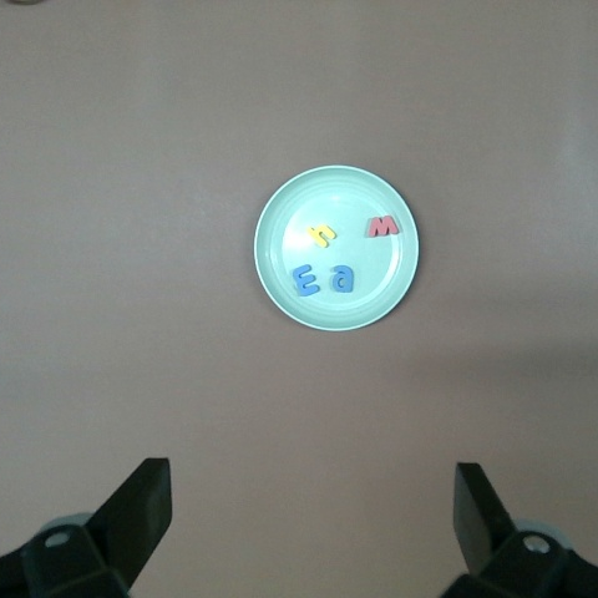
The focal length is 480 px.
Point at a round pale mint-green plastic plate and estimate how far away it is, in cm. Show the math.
Location: (371, 246)
Edge pixels: (336, 166), (336, 330)
Span in the image = 330 - 166 = 164 px
Real span ≈ 20.0 cm
Depth = focal length · real span / span in the image = 480 · 20.0 / 164 = 58.5 cm
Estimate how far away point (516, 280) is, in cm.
60.6
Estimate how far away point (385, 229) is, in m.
0.597
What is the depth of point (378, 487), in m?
0.639
